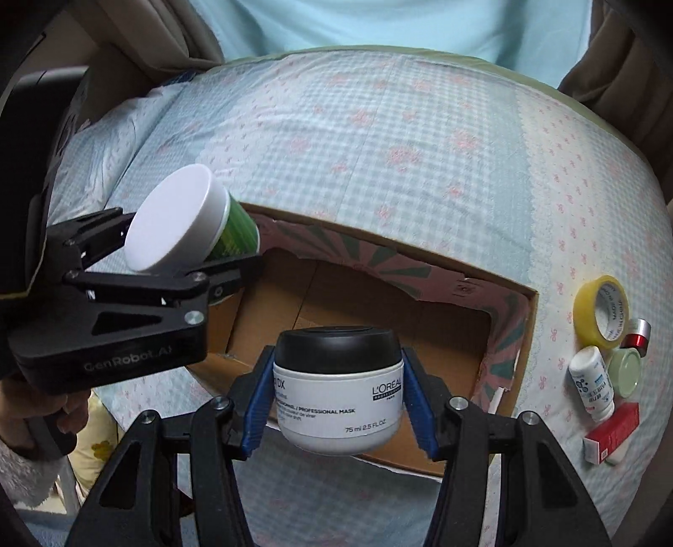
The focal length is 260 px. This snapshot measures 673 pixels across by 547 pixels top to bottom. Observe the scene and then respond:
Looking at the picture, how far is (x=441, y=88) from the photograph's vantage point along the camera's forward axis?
0.35 meters

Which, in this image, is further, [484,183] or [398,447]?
[484,183]

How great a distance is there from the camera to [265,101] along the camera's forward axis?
0.44 meters

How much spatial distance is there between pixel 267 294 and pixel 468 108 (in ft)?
1.50

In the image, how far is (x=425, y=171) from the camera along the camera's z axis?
31.9 centimetres

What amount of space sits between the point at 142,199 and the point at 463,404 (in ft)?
2.26

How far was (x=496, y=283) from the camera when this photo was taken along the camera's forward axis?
0.611 feet

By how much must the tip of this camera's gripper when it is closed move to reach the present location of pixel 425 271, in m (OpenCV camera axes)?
(0.076, -0.051, 0.087)

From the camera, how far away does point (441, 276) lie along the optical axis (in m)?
0.21

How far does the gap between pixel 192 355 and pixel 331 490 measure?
28.2 centimetres

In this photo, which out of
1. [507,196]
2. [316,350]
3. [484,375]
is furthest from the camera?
[507,196]

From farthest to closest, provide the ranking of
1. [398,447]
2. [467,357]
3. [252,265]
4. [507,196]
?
[507,196] > [467,357] > [398,447] > [252,265]

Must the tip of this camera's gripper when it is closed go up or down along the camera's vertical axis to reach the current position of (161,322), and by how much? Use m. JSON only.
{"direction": "up", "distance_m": 0.025}

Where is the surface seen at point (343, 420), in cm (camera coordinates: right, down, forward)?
(0.2, 4.6, 8.1)

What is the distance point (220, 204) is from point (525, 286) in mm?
226

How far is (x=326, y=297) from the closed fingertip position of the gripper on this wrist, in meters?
0.18

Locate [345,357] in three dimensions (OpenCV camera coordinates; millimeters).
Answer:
(3, 23, 86)

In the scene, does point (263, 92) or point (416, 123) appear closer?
point (416, 123)

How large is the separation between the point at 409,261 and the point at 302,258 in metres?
0.15

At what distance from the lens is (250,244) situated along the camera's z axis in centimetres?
13.8

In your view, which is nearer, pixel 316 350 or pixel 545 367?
pixel 316 350

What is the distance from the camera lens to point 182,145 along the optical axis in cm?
47.1

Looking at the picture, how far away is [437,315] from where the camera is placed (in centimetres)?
27.4

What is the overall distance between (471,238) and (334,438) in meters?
0.29

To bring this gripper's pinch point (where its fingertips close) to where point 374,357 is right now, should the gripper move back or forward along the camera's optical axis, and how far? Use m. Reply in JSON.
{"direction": "back", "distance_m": 0.041}

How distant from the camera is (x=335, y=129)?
0.37m

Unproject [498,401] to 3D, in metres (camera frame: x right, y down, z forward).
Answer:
(0.134, 0.094, 0.169)
